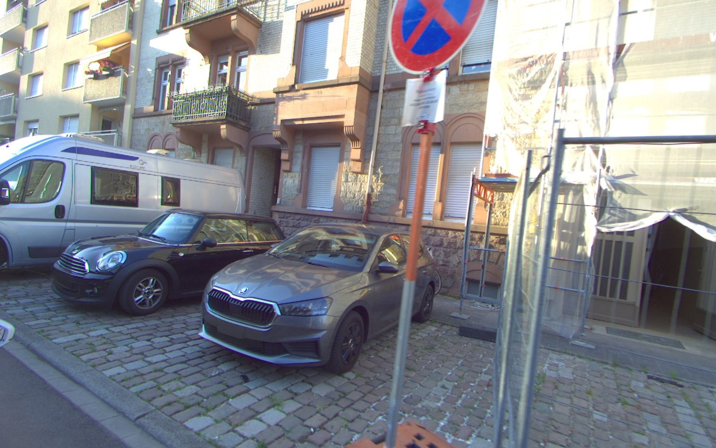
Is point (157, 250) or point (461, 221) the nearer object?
point (157, 250)

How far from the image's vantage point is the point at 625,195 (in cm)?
611

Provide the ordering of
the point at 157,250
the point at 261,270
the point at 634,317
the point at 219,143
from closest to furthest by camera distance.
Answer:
the point at 261,270 → the point at 157,250 → the point at 634,317 → the point at 219,143

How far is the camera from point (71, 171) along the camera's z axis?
6270 millimetres

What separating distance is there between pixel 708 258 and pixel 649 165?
253 cm

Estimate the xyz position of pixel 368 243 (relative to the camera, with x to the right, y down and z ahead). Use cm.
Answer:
(12, 12, 476)

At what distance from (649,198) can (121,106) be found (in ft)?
65.5

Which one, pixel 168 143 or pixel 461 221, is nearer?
pixel 461 221

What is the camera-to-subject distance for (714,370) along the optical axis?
4970 mm

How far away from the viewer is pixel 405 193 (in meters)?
9.30

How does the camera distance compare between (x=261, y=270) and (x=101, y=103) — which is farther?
(x=101, y=103)

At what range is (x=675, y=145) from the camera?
150 cm

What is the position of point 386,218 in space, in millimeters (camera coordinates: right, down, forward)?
(674, -381, 9310)

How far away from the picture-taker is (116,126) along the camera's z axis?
19037 mm

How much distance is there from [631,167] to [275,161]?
1034 centimetres

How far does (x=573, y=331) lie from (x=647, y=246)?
2664 millimetres

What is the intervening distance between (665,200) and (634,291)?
6.67ft

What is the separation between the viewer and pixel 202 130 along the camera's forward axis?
12843mm

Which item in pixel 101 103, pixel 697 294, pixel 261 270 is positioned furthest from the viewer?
pixel 101 103

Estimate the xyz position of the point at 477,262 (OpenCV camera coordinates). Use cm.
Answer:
(262, 61, 814)

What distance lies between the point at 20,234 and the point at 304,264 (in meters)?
4.95

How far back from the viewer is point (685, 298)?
9.48 metres

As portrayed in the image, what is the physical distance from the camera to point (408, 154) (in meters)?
9.28
